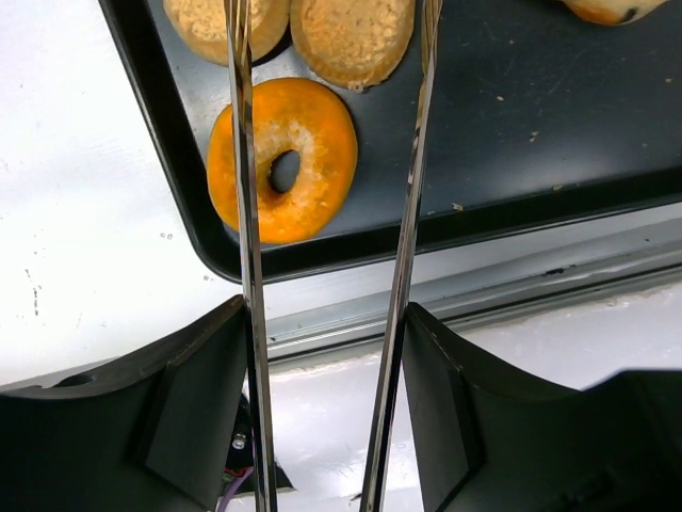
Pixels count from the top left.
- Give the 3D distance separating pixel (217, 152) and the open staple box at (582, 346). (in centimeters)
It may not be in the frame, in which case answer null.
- null
- please estimate depth for pixel (627, 99)
(in centimeters)
- 24.3 cm
- What distance separates the tray at (533, 107) from the camera? (in centimeters)
It may not be in the frame, in which case answer null.
- 24.8 cm
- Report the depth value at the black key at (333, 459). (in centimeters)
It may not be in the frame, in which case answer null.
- null
- What's the camera depth reading for the round doughnut at (309, 159)? (in centimeters)
It may not be in the frame, in which case answer null.
- 23.4 cm
